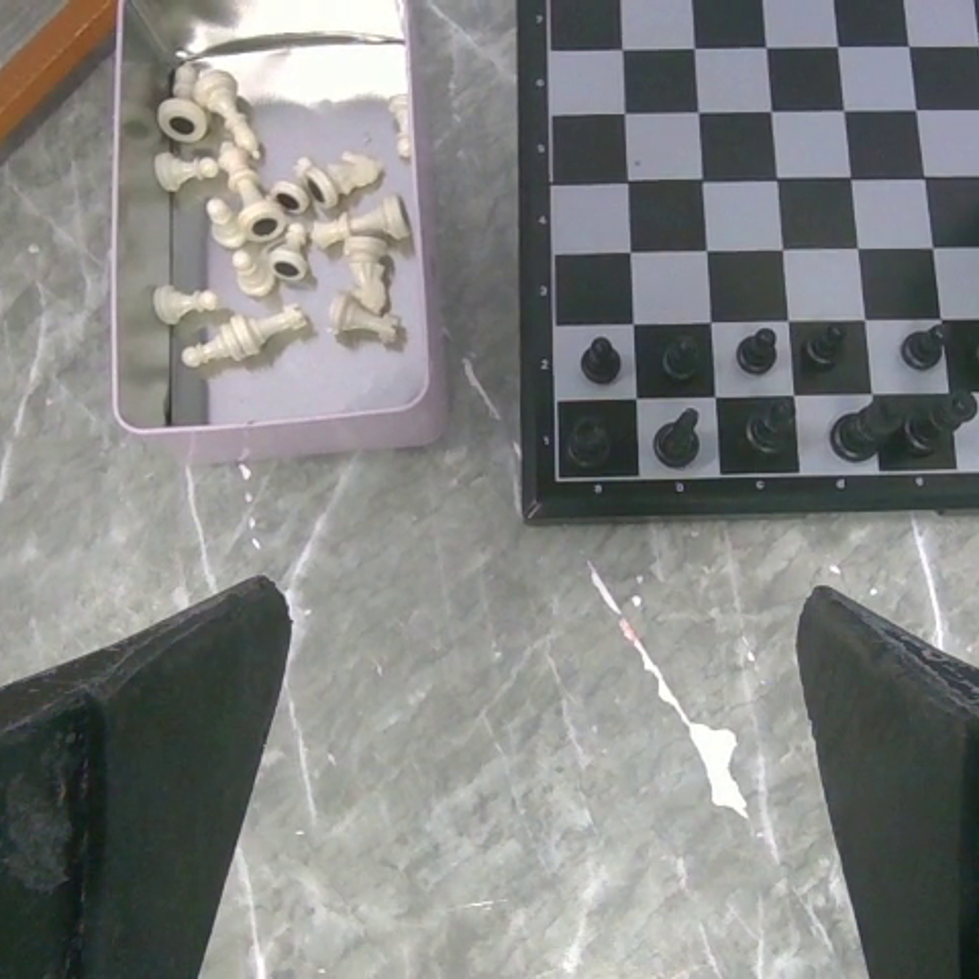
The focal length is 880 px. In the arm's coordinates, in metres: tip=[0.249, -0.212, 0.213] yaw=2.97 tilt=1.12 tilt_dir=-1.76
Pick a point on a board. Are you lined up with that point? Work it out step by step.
Board: at (876, 204)
Spot straight below the gripper: (549, 660)
Gap right in the picture ≈ 0.135 m
Gap up in the picture ≈ 0.188 m
Picture right, in the arm's axes = (cos(yaw), sin(yaw)) = (cos(2.97), sin(2.97)) = (-0.985, 0.171)
Picture up, in the arm's axes = (-sin(yaw), cos(yaw)) = (-0.171, -0.985)
Move = gap right × picture right + gap up × picture up = 0.135 × (-0.985, 0.171) + 0.188 × (-0.171, -0.985) = (-0.165, -0.162) m
Goal = tip + move = (0.249, -0.212) + (-0.165, -0.162) = (0.084, -0.374) m
Distance to move = √((-0.165)² + (-0.162)²) = 0.231 m
Lined up (within 0.02 m)? 0.231 ≥ 0.02, so no
